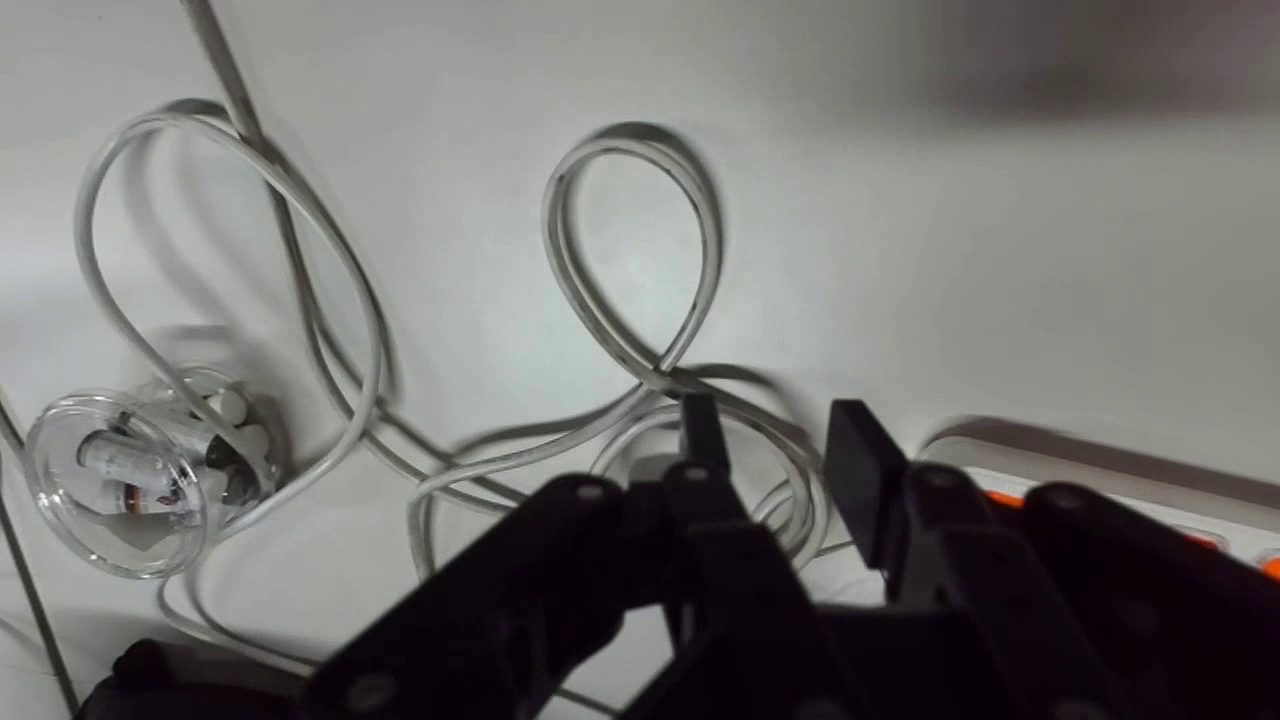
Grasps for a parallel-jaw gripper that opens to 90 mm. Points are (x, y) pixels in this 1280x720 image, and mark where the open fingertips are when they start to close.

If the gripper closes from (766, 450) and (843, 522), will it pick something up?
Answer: No

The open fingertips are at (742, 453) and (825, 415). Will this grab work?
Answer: Yes

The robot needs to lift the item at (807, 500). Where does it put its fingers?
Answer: [[771, 474], [833, 457]]

